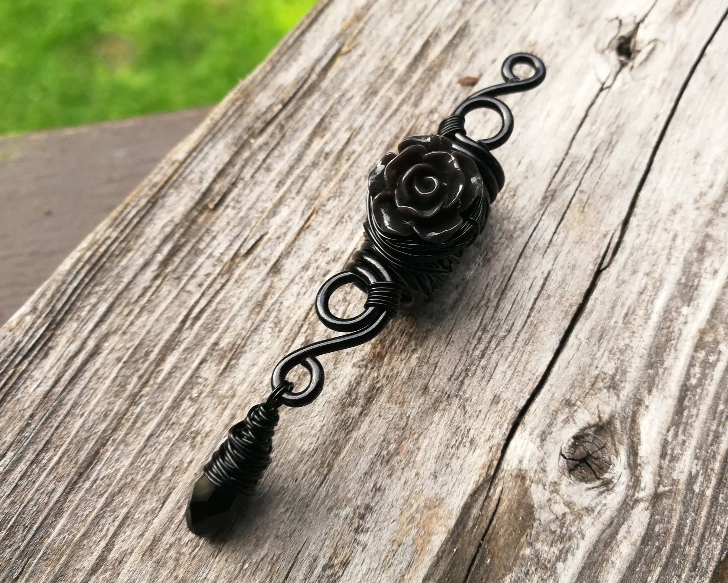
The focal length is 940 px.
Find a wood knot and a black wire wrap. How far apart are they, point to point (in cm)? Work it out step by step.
Wood knot: at (587, 455), depth ≈ 14.1 cm
Black wire wrap: at (247, 448), depth ≈ 13.3 cm
Difference in the image plane ≈ 5.0 cm
Depth difference = 14.1 − 13.3 = 0.8 cm
Total distance = √(difference in the image plane² + depth difference²) = √(5.0² + 0.8²) = 5.1 cm
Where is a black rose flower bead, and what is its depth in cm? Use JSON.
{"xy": [424, 188], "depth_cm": 13.4}
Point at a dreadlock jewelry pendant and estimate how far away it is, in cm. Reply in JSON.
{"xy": [382, 267], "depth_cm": 13.7}
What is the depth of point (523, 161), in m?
0.163
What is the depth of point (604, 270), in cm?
15.3
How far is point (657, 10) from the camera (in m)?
0.177
